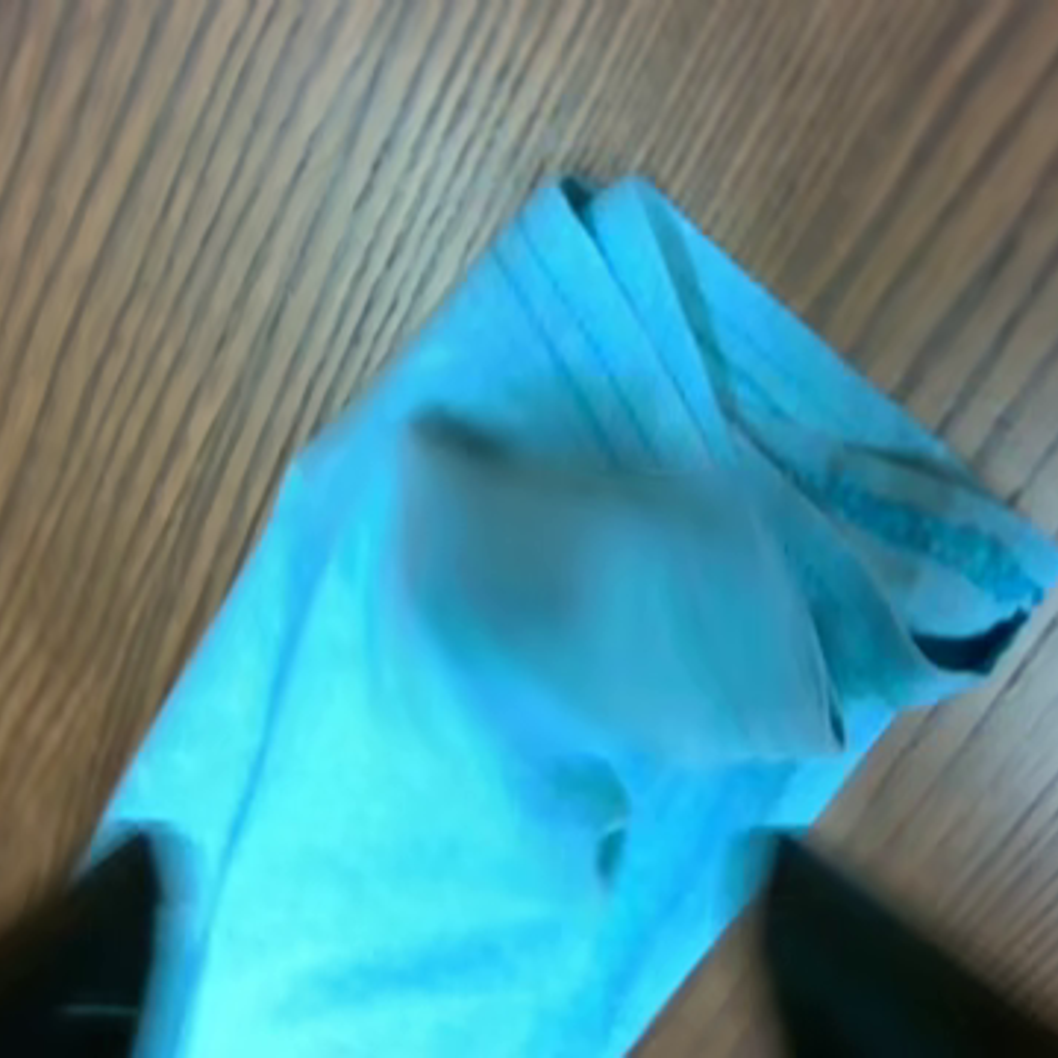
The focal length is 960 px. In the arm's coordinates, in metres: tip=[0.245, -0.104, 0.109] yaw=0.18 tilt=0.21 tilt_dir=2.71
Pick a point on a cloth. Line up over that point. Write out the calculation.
Cloth: at (633, 559)
Going straight down, the gripper lands at: (548, 547)
Gap right in the picture ≈ 0.017 m
Gap up in the picture ≈ -0.002 m
Picture right, in the arm's axes = (cos(yaw), sin(yaw)) = (cos(0.18), sin(0.18)) = (0.984, 0.179)
Picture up, in the arm's axes = (-sin(yaw), cos(yaw)) = (-0.179, 0.984)
Move = gap right × picture right + gap up × picture up = 0.017 × (0.984, 0.179) + (-0.002) × (-0.179, 0.984) = (0.017, 0.001) m
New position = tip + move = (0.245, -0.104) + (0.017, 0.001) = (0.262, -0.103) m
Distance to move = √(0.017² + 0.001²) = 0.017 m
Lined up to begin with (within 0.02 m)? 0.017 < 0.02, so yes
